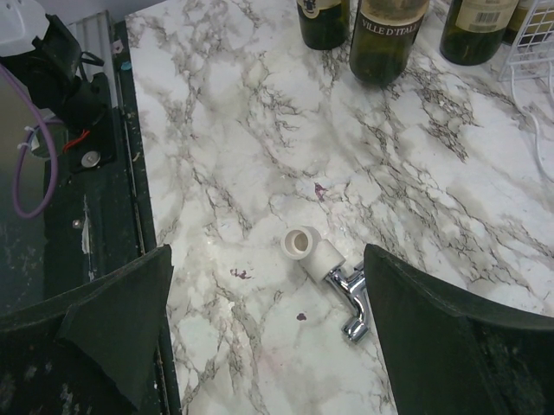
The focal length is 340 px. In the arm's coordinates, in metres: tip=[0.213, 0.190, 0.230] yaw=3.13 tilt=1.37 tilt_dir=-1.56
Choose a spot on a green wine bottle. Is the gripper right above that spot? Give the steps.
Green wine bottle: pixel (476, 25)
Going straight down, the gripper lands at: (307, 331)
Offset right in the picture ~ 0.225 m
Offset up in the picture ~ 0.328 m
Picture right, in the arm's axes = (cos(yaw), sin(yaw)) = (cos(3.13), sin(3.13)) = (-1.000, 0.012)
Picture up, in the arm's axes = (-sin(yaw), cos(yaw)) = (-0.012, -1.000)
Move = offset right * picture right + offset up * picture up = 0.225 * (-1.000, 0.012) + 0.328 * (-0.012, -1.000) = (-0.229, -0.325) m
Goal = tip + move = (0.213, 0.190) + (-0.229, -0.325) = (-0.016, -0.135) m
Length of the move = sqrt((-0.229)**2 + (-0.325)**2) = 0.398 m
Lined up (within 0.02 m)? 0.398 >= 0.02, so no
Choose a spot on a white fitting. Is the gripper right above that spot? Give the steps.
White fitting: pixel (303, 245)
Going straight down, the gripper lands at: (307, 331)
Offset right in the picture ~ 0.003 m
Offset up in the picture ~ 0.075 m
Picture right, in the arm's axes = (cos(yaw), sin(yaw)) = (cos(3.13), sin(3.13)) = (-1.000, 0.012)
Picture up, in the arm's axes = (-sin(yaw), cos(yaw)) = (-0.012, -1.000)
Move = offset right * picture right + offset up * picture up = 0.003 * (-1.000, 0.012) + 0.075 * (-0.012, -1.000) = (-0.004, -0.075) m
Goal = tip + move = (0.213, 0.190) + (-0.004, -0.075) = (0.209, 0.115) m
Length of the move = sqrt((-0.004)**2 + (-0.075)**2) = 0.075 m
Lined up (within 0.02 m)? 0.075 >= 0.02, so no
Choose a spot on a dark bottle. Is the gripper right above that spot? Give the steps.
Dark bottle: pixel (387, 23)
Going straight down, the gripper lands at: (307, 331)
Offset right in the picture ~ 0.111 m
Offset up in the picture ~ 0.291 m
Picture right, in the arm's axes = (cos(yaw), sin(yaw)) = (cos(3.13), sin(3.13)) = (-1.000, 0.012)
Picture up, in the arm's axes = (-sin(yaw), cos(yaw)) = (-0.012, -1.000)
Move = offset right * picture right + offset up * picture up = 0.111 * (-1.000, 0.012) + 0.291 * (-0.012, -1.000) = (-0.114, -0.290) m
Goal = tip + move = (0.213, 0.190) + (-0.114, -0.290) = (0.099, -0.100) m
Length of the move = sqrt((-0.114)**2 + (-0.290)**2) = 0.312 m
Lined up (within 0.02 m)? 0.312 >= 0.02, so no
